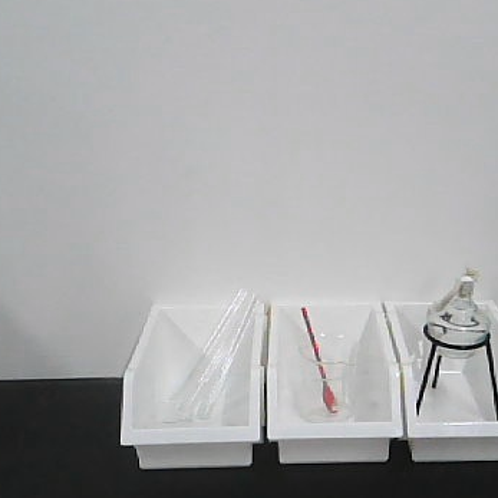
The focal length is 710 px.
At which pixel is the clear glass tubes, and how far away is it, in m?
(218, 356), 0.972 m
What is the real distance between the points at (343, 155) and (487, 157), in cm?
18.5
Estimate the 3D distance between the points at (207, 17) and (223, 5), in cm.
2.4
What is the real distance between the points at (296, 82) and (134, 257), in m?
0.31
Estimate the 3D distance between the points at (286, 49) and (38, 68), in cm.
29.9
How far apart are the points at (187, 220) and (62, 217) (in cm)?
16.3
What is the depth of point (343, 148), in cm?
89.8
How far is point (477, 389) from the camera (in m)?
0.98
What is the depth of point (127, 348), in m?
0.99
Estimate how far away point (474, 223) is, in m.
0.94
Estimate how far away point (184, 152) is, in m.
0.89
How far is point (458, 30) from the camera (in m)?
0.85
